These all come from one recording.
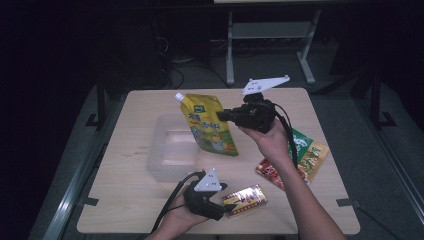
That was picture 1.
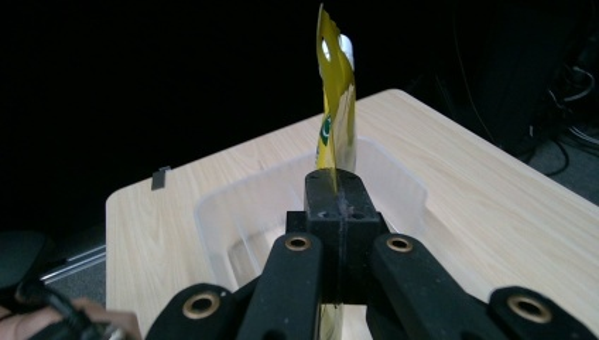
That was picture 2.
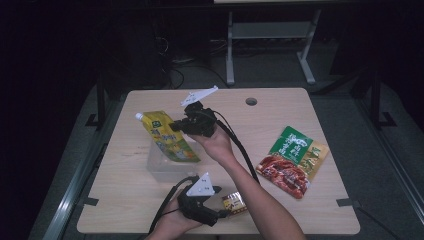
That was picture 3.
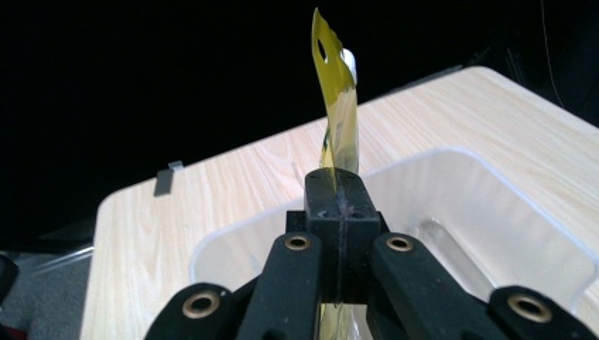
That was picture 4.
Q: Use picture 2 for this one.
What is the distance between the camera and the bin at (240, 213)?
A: Approximately 39.2 centimeters
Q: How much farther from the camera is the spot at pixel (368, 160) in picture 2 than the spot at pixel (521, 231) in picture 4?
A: 19.3 centimeters
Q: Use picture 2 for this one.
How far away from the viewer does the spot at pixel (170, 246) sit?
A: Approximately 42.3 centimeters
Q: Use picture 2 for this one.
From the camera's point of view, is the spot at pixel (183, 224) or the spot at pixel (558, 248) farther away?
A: The spot at pixel (183, 224)
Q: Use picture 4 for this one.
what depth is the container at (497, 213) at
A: Approximately 23.9 centimeters
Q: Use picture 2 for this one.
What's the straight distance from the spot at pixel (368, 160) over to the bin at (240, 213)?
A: Approximately 18.2 centimeters
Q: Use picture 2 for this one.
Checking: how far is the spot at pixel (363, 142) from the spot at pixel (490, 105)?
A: Approximately 119.5 centimeters
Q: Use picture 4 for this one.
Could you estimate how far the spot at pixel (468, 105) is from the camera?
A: Approximately 42.8 centimeters
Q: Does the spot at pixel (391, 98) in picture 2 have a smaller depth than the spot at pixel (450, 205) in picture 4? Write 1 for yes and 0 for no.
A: 0
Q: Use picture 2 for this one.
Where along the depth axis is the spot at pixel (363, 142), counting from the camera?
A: Approximately 40.3 centimeters
